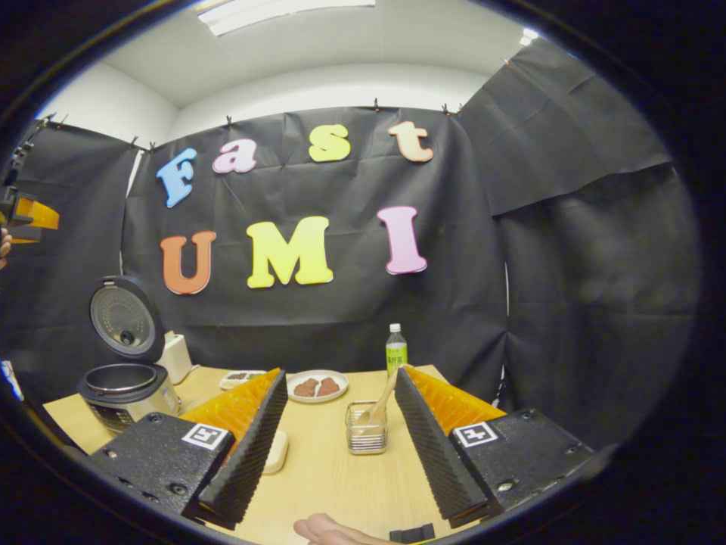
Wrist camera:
Question: From the camera's point of view, which is nearer: the spot at x=335, y=144 or the spot at x=373, y=429?
[a] the spot at x=335, y=144
[b] the spot at x=373, y=429
Answer: b

Question: How far from the camera would you say the spot at x=435, y=188 is?
[a] 162.6 centimetres
[b] 272.1 centimetres
[c] 97.1 centimetres
[d] 455.4 centimetres
Answer: c

Question: Compute the depth of the spot at x=327, y=255 in camera coordinates.
[a] 38.0 centimetres
[b] 23.7 centimetres
[c] 97.5 centimetres
[d] 60.9 centimetres
Answer: c

Question: What's the distance from my viewpoint to the spot at x=277, y=135?
[a] 197.4 centimetres
[b] 769.0 centimetres
[c] 100.0 centimetres
[d] 389.6 centimetres
Answer: c

